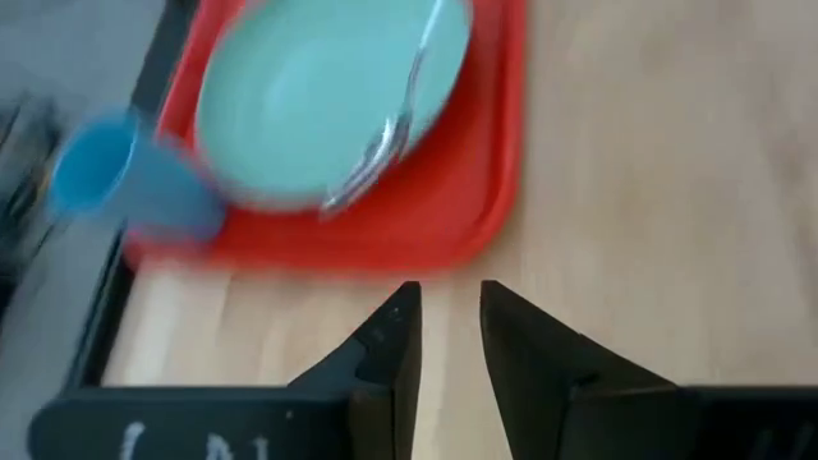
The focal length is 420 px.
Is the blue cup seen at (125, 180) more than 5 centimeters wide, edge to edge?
Yep

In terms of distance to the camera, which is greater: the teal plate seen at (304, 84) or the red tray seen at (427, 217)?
The teal plate

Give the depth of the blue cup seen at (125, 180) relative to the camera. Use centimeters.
26.2 centimeters

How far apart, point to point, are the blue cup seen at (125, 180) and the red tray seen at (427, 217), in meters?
0.196 meters

